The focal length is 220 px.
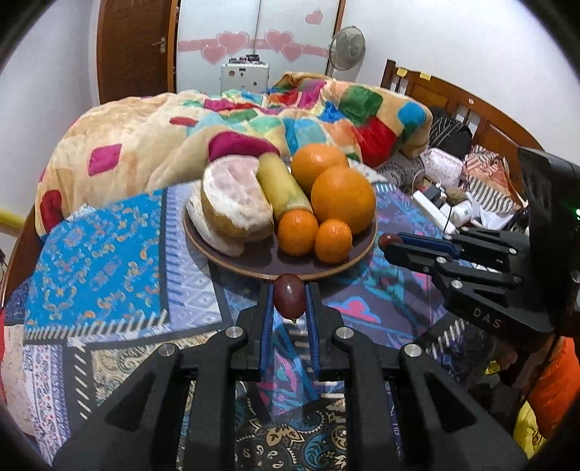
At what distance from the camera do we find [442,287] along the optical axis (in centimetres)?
11.0

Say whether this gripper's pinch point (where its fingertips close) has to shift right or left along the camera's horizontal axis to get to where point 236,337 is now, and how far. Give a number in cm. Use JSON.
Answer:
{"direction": "left", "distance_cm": 2.0}

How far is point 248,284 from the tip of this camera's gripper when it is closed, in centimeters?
5.3

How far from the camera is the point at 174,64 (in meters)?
1.243

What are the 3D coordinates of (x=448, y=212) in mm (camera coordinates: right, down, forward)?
(486, -67, 560)

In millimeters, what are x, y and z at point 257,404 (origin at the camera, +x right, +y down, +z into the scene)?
(-20, 105, 106)

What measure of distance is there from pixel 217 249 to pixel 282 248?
5.1 cm

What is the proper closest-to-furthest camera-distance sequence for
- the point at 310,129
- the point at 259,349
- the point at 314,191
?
1. the point at 259,349
2. the point at 314,191
3. the point at 310,129

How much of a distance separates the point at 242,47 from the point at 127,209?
1969mm

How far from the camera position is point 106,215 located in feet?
0.670

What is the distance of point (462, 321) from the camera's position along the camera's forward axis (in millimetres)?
154

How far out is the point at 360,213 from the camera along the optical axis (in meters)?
0.179

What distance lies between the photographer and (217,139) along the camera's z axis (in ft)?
1.297

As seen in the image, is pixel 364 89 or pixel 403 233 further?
pixel 364 89

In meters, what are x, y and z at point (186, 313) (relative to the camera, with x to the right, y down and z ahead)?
(-0.078, 0.059, 0.146)

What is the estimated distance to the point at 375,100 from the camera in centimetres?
57.7

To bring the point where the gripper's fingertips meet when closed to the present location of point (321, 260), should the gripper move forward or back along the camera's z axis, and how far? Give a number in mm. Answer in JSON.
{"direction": "forward", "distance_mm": 37}

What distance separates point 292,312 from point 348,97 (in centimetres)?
76.0

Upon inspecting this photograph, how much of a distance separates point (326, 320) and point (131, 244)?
7.96 inches

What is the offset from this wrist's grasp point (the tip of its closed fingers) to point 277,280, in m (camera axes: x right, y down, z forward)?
(-0.007, -0.009, -0.009)

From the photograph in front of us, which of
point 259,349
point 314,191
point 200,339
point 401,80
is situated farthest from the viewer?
point 401,80

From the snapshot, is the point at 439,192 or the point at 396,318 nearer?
the point at 396,318

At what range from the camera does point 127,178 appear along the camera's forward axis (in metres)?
0.355

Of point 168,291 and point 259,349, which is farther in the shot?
point 168,291

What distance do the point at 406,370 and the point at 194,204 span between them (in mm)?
183

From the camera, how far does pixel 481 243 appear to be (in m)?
0.134

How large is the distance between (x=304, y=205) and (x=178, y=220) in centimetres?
13.4
